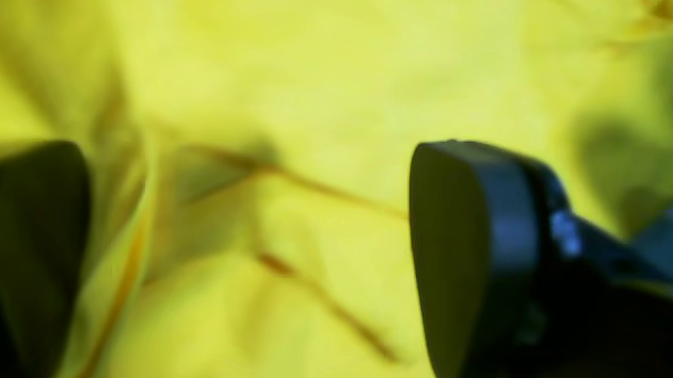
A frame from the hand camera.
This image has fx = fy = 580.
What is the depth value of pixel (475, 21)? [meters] That's 0.196 m.
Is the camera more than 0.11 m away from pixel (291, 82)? yes
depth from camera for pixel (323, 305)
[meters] 0.170 m from the camera.
